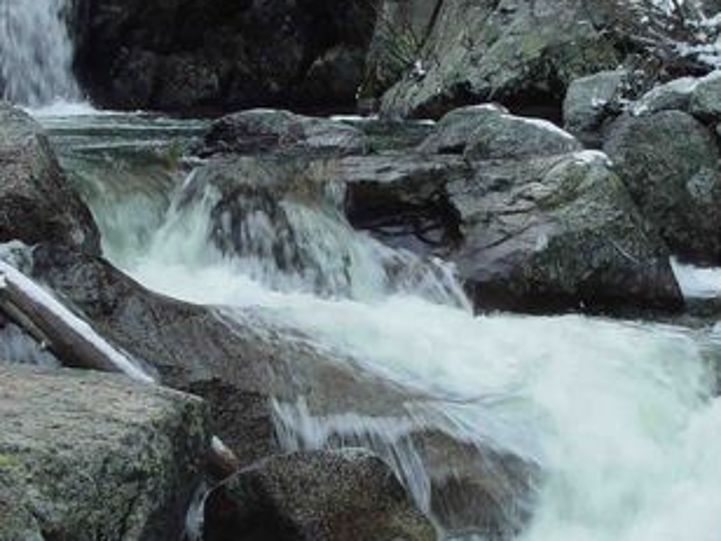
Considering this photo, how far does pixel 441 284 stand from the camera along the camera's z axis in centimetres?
990

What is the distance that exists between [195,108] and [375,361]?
13109mm

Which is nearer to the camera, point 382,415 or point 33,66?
point 382,415

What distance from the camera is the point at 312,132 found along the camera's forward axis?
13.0 m

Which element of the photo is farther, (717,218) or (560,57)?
(560,57)

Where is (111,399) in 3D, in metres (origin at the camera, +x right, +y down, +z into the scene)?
(-0.98, 0.50, 4.88)

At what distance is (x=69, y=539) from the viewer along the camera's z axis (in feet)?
13.5

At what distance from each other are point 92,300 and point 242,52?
13.7m

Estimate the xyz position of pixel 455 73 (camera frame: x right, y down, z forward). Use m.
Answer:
(1.18, -2.46, 15.54)

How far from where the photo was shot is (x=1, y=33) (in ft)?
57.3

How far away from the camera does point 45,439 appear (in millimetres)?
4365

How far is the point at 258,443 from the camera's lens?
7438 mm

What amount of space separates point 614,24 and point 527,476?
8221 mm

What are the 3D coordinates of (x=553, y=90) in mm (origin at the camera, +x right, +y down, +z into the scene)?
(2280, -2129, 14704)

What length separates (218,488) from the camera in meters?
6.18

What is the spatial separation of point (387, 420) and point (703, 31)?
7.72 m

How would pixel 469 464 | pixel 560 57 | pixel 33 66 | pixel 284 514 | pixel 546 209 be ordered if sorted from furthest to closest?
pixel 33 66
pixel 560 57
pixel 546 209
pixel 469 464
pixel 284 514

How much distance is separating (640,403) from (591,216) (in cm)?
222

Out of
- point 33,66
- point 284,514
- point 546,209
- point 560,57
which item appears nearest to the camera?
point 284,514

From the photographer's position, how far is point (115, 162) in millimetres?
10991

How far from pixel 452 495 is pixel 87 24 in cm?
1398

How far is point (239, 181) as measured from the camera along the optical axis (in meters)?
10.2

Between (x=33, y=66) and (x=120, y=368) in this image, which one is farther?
(x=33, y=66)
